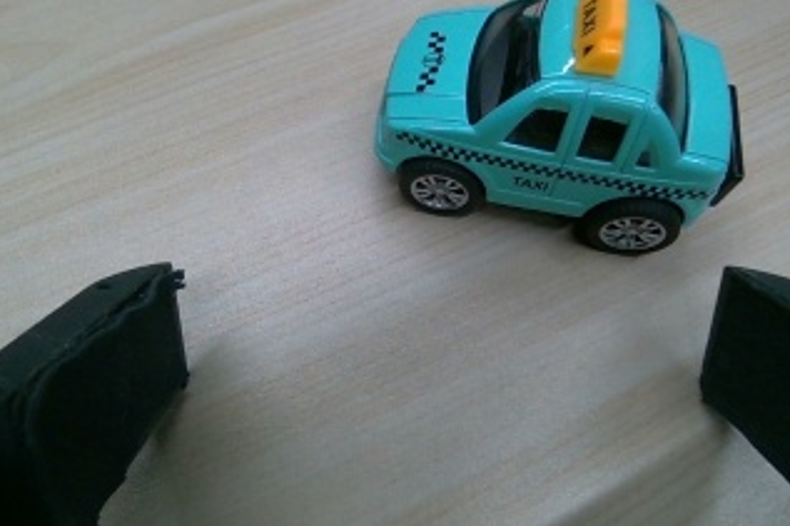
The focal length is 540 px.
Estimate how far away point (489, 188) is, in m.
0.104
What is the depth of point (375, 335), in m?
0.103
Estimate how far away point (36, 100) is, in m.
0.128
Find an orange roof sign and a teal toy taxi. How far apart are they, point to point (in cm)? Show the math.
Orange roof sign: pixel (601, 26), depth ~ 8.5 cm
Teal toy taxi: pixel (559, 110), depth ~ 8.9 cm
Gap in the image plane ~ 1.4 cm
Depth gap = 8.9 - 8.5 = 0.4 cm
Distance = sqrt(gap in the image plane**2 + depth gap**2) = sqrt(1.4**2 + 0.4**2) = 1.5 cm
